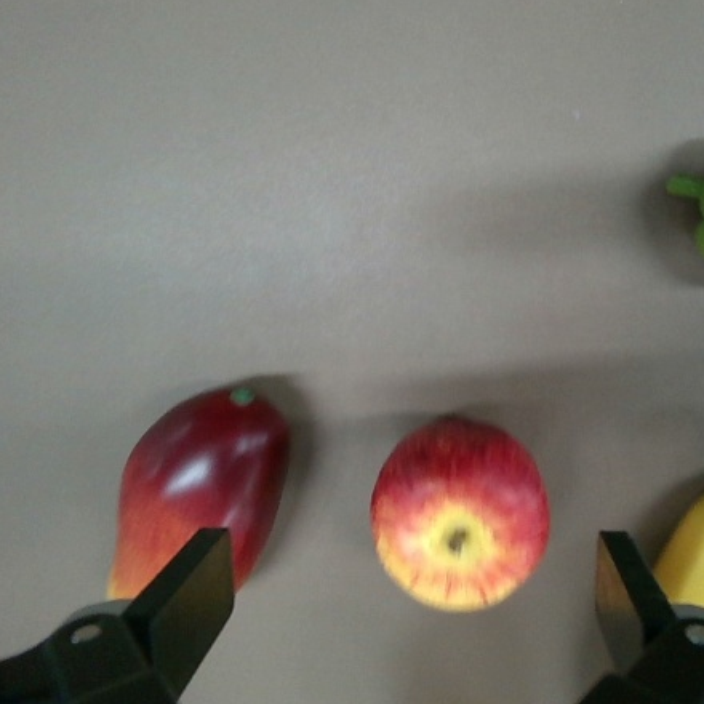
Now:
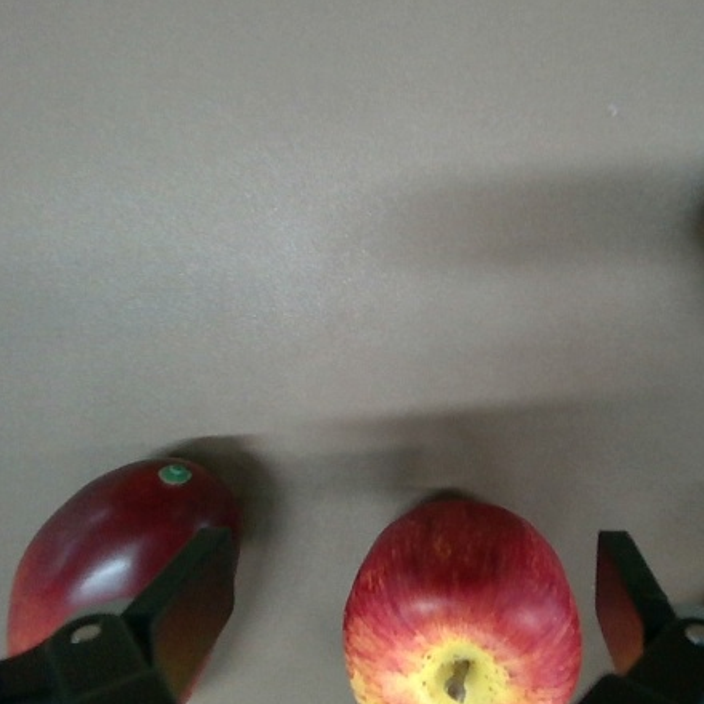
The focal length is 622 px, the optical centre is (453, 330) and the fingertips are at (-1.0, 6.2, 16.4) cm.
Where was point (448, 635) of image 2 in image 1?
[449, 506]
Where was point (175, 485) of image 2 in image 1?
[241, 405]
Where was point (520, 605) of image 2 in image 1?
[502, 485]
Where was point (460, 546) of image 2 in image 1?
[457, 444]
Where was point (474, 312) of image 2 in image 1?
[471, 275]
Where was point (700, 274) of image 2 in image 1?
[646, 243]
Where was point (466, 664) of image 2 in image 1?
[463, 533]
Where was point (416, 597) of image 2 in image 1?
[425, 480]
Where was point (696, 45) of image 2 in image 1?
[640, 63]
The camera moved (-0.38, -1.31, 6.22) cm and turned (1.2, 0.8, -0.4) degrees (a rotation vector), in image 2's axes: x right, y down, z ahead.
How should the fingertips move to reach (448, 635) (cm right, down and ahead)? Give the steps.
In image 1: (449, 506)
Lens distortion: small
Corrected for the turn = (449, 506) rotated by (-1.2, -0.8, 0.4) degrees = (439, 520)
Shift in y = 520 − 635 = -115 px
Pixels from centre = 520 − 330 = 190 px
Depth = (focal length × move down − pixels from centre × move ahead) ÷ shift = (622 × (-1.31) − 190 × 6.22) ÷ (-115) = (-814.82 − 1181.8) ÷ (-115) = -1996.62 ÷ (-115) = 17.4 cm
Right of the camera = (x − centre x) × depth ÷ focal length = (448 − 453) × 17.4 ÷ 622 = -0.1 cm
Down from the camera = (y − centre y) × depth ÷ focal length = (635 − 330) × 17.4 ÷ 622 = 8.5 cm
From the fingertips = (right, down, depth) − fingertips = (-0.1, 8.5, 17.4) − (-1.0, 6.2, 16.4) = (0.9, 2.3, 1.0) cm
Is that point where the fingertips would close? no
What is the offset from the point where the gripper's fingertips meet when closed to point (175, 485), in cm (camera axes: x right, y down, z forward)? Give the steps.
In image 1: (241, 405)
Lens distortion: small
Corrected for the turn = (241, 405) rotated by (-1.2, -0.8, 0.4) degrees = (230, 417)
Shift in y = 417 − 485 = -68 px
Pixels from centre = 417 − 330 = 87 px
Depth = (focal length × move down − pixels from centre × move ahead) ÷ shift = (622 × (-1.31) − 87 × 6.22) ÷ (-68) = (-814.82 − 541.14) ÷ (-68) = -1355.96 ÷ (-68) = 19.9 cm
Right of the camera = (x − centre x) × depth ÷ focal length = (175 − 453) × 19.9 ÷ 622 = -8.9 cm
Down from the camera = (y − centre y) × depth ÷ focal length = (485 − 330) × 19.9 ÷ 622 = 5.0 cm
From the fingertips = (right, down, depth) − fingertips = (-8.9, 5.0, 19.9) − (-1.0, 6.2, 16.4) = (-7.9, -1.2, 3.5) cm
Is that point where the fingertips would close? no
